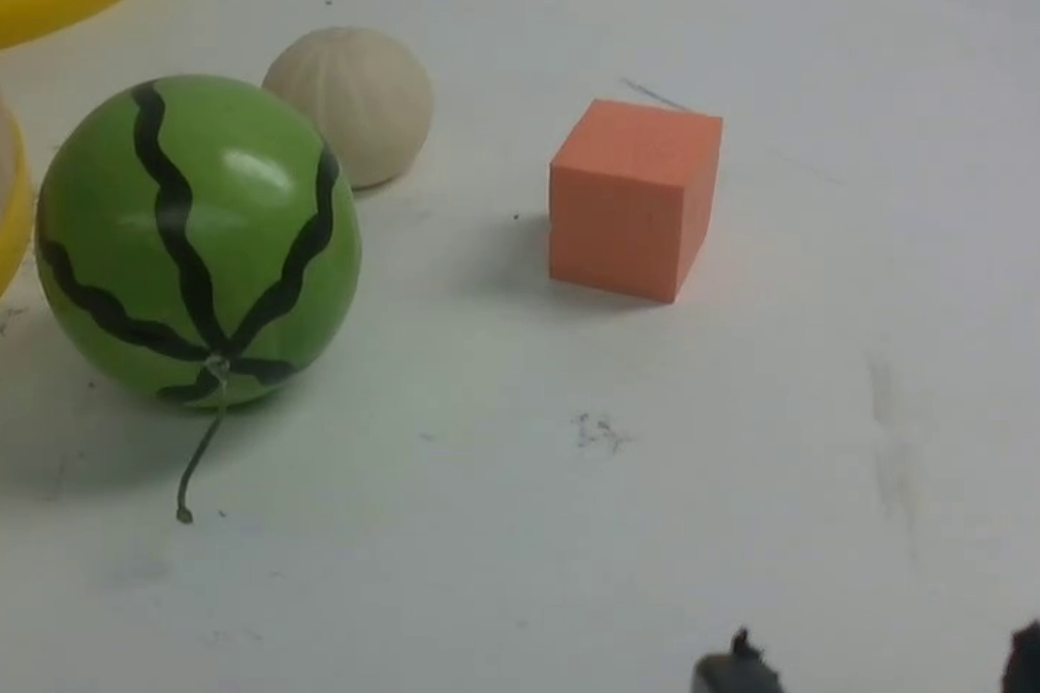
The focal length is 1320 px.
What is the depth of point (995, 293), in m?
0.320
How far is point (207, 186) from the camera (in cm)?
27.0
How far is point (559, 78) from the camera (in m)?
0.422
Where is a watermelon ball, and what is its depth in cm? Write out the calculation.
Pixel: (194, 235)
Edge pixels: (109, 100), (285, 382)
Size in pixels = √((285 − 109)² + (382 − 100)²) = 332 px
Real size ≈ 7.1 cm
Distance = focal length × real size / size in pixels = 1320 × 7.1 / 332 = 28.2 cm
